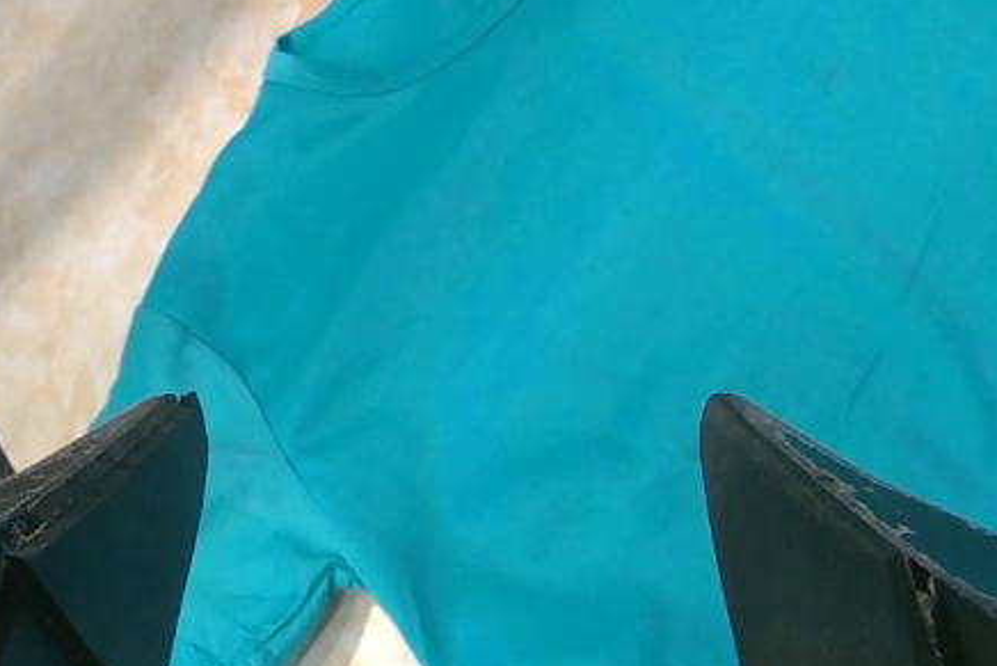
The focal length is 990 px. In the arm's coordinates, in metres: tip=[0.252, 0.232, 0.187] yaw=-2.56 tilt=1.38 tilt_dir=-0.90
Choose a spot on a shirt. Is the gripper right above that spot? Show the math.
Shirt: at (449, 458)
Going straight down, the gripper lands at: (698, 606)
Offset right in the image ≈ -0.079 m
Offset up in the image ≈ 0.054 m
Image right, in the arm's axes = (cos(yaw), sin(yaw)) = (cos(-2.56), sin(-2.56)) = (-0.836, -0.549)
Image up, in the arm's axes = (-sin(yaw), cos(yaw)) = (0.549, -0.836)
Move = offset right · image right + offset up · image up = -0.079 · (-0.836, -0.549) + 0.054 · (0.549, -0.836) = (0.096, -0.002) m
New position = tip + move = (0.252, 0.232) + (0.096, -0.002) = (0.348, 0.230) m
Length of the move = √(0.096² + (-0.002)²) = 0.096 m
Lined up (within 0.02 m)? 0.096 ≥ 0.02, so no
